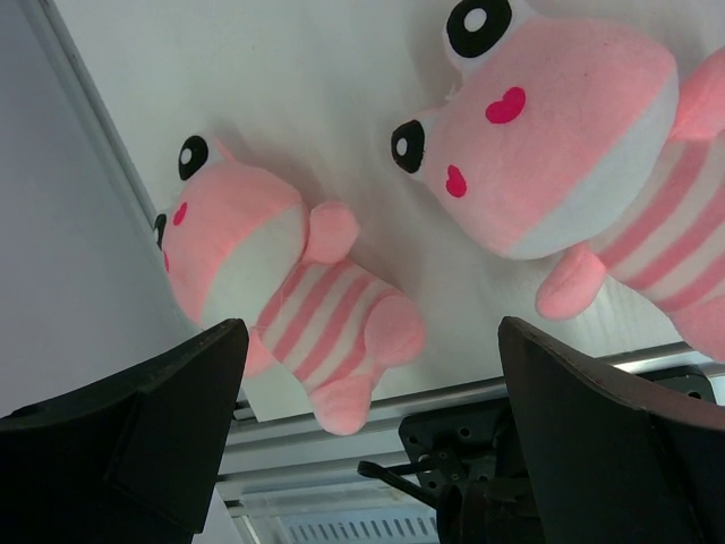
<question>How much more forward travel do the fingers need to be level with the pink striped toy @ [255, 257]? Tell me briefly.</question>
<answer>0.082 metres.</answer>
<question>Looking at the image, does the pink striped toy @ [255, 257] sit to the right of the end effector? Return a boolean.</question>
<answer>False</answer>
